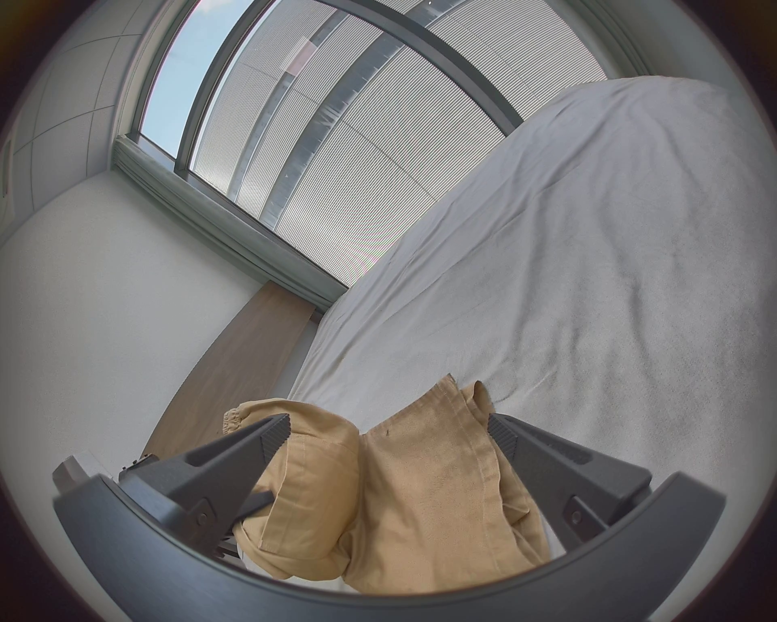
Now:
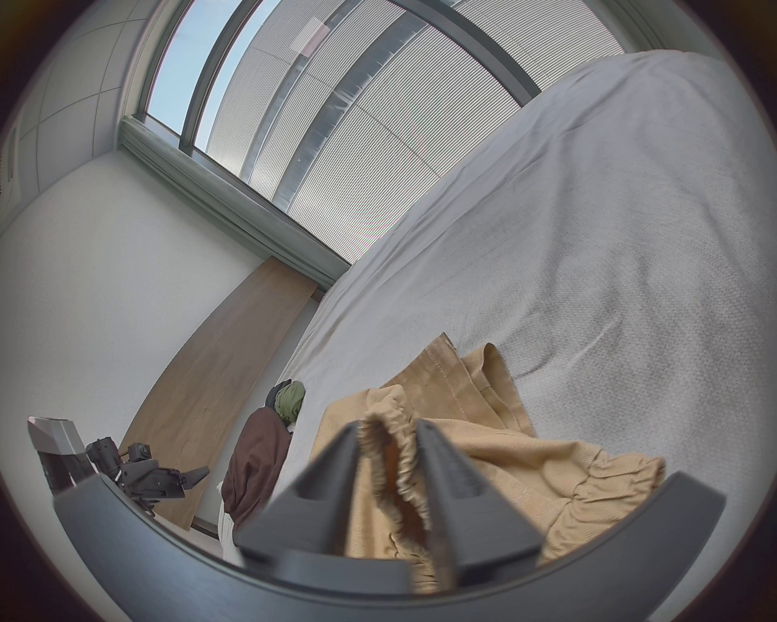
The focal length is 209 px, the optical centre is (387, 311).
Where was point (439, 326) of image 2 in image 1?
[443, 364]
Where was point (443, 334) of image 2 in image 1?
[449, 374]
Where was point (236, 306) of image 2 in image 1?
[240, 331]
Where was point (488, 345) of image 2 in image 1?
[477, 382]
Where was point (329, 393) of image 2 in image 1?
[351, 415]
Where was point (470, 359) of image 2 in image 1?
[466, 391]
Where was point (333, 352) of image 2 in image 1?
[347, 378]
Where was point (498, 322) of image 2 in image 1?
[484, 365]
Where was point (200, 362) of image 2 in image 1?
[209, 387]
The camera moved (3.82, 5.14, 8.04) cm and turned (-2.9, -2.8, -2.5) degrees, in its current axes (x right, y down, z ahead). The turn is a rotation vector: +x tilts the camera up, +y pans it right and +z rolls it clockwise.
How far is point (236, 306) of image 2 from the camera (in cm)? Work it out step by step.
Same point in image 1: (240, 331)
Lens distortion: too large to triangulate
Depth ≈ 98.6 cm
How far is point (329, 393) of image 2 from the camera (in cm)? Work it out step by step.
Same point in image 1: (351, 415)
Lens distortion: small
Corrected for the turn = (351, 415) rotated by (2.9, 2.8, 2.5) degrees = (358, 400)
Disparity in x = 358 - 329 = 29 px
Pixels from centre = 358 - 387 = -29 px
Depth = (focal length · move right - pixels from centre · move ahead) / disparity = (209 · 3.82 - (-29) · 8.04) / 29 = (798.38 - (-233.16)) / 29 = 1031.54 / 29 = 35.6 cm
